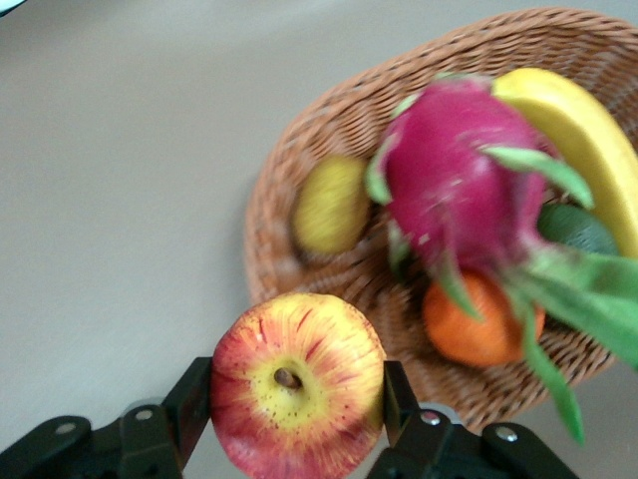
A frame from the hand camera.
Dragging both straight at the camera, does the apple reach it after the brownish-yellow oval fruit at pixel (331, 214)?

No.

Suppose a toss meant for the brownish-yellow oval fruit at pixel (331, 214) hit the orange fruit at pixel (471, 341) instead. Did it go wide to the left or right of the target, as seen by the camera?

Right.

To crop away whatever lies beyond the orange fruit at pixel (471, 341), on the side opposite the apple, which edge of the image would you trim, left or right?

Right.

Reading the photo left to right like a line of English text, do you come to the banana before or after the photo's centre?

After.

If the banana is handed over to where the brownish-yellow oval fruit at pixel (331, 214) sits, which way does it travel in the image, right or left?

Left.

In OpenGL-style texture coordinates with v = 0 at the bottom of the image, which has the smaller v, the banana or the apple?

The apple.

